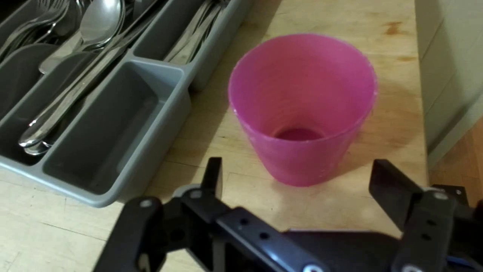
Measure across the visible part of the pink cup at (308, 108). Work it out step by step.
Real size ≈ 7.5 cm
Edges: (237, 64), (354, 137)
Size in pixels = √((354 − 237)² + (137 − 64)²) = 138 px
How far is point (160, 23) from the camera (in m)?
0.27
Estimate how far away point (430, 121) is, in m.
0.85
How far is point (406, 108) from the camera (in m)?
0.23
